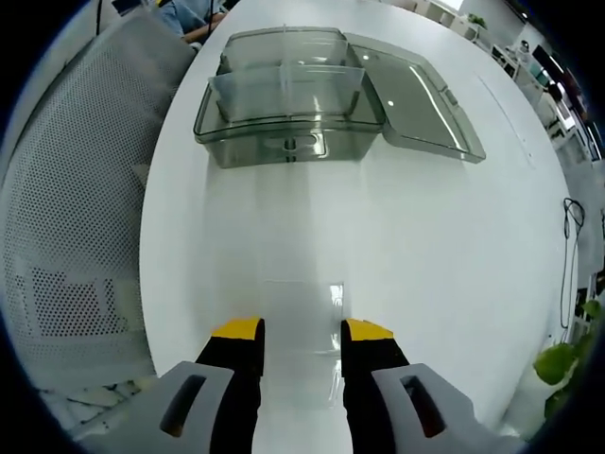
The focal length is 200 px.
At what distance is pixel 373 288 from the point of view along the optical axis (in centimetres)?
12.4

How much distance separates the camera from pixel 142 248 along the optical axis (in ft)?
0.411

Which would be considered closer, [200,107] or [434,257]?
[200,107]

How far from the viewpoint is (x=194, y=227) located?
0.130m

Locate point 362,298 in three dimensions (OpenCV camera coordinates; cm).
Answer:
(3.9, 4.4, 12.3)

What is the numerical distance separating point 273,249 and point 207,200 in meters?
0.062

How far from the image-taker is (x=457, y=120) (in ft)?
0.427

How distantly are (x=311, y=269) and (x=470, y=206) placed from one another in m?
0.159

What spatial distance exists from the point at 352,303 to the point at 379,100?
0.132 meters

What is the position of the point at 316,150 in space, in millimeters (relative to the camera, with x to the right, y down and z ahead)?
(8, -53, 124)

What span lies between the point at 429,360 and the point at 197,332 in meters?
0.180

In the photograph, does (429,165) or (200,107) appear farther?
(429,165)

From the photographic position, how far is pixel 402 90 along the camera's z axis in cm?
13.4

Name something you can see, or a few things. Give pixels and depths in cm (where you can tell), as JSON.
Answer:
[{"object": "mesh chair", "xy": [66, 189]}, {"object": "box", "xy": [275, 142], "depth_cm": 11.0}]

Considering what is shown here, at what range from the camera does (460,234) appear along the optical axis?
5.22 inches

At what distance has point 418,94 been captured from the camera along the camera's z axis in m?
0.137

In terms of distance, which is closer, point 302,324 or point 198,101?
point 302,324

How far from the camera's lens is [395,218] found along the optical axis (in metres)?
0.134
